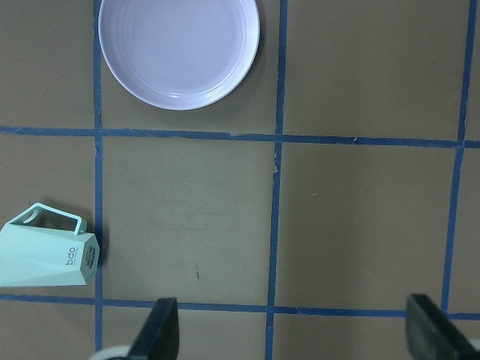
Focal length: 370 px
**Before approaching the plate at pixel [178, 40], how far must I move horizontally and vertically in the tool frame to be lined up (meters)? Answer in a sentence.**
The in-plane displacement from the gripper axis to the plate at pixel [178, 40] amounts to 0.121 m left and 0.188 m up.

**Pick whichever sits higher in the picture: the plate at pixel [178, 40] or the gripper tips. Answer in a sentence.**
The plate at pixel [178, 40] is higher in the picture.

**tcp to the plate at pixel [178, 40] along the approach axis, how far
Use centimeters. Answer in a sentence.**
For the fingertips to be even with the plate at pixel [178, 40], the arm must advance 34.8 cm.

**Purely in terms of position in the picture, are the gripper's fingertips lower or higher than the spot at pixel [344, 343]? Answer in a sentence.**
The gripper's fingertips are higher in the picture.

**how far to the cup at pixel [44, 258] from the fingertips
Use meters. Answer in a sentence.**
The gap from the gripper tips to the cup at pixel [44, 258] is around 0.402 m.

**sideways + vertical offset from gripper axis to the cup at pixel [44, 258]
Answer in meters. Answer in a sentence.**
In the gripper's own frame, pointing the fingers straight at the cup at pixel [44, 258] calls for a shift of 0.275 m left and 0.081 m down.

